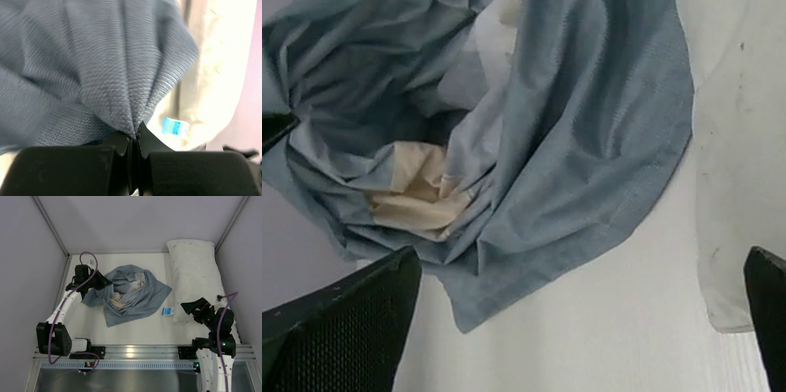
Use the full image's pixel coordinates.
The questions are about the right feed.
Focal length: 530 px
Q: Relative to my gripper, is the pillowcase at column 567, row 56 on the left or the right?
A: left
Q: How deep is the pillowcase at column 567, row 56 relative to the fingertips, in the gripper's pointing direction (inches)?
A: approx. 10.1 in
